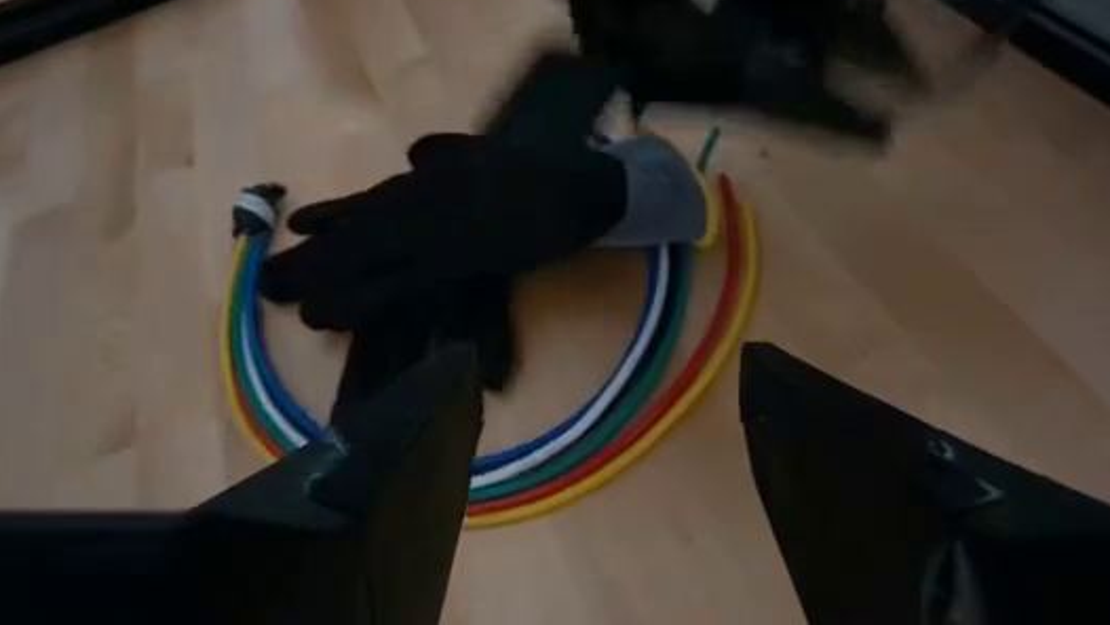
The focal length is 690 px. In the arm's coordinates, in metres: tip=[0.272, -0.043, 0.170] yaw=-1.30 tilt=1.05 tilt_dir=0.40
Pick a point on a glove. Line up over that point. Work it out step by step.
Glove: at (496, 205)
Spot straight below the gripper: (675, 606)
Offset right in the picture ≈ -0.062 m
Offset up in the picture ≈ 0.163 m
Picture right, in the arm's axes = (cos(yaw), sin(yaw)) = (cos(-1.30), sin(-1.30)) = (0.267, -0.964)
Picture up, in the arm's axes = (-sin(yaw), cos(yaw)) = (0.964, 0.267)
Move = offset right * picture right + offset up * picture up = -0.062 * (0.267, -0.964) + 0.163 * (0.964, 0.267) = (0.141, 0.103) m
New position = tip + move = (0.272, -0.043) + (0.141, 0.103) = (0.413, 0.060) m
Distance to move = sqrt(0.141^2 + 0.103^2) = 0.175 m
Lined up to begin with (within 0.02 m)? 0.175 >= 0.02, so no
